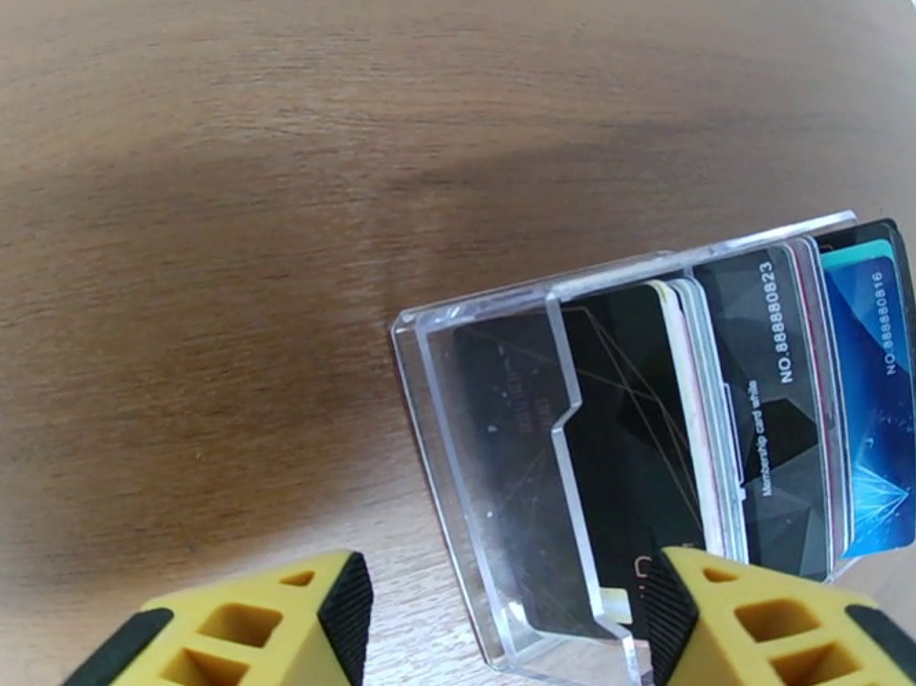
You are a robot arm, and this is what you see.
1. Is the credit cards located at <776, 400> less than 10 cm from where the fingers end? Answer yes or no.
Yes
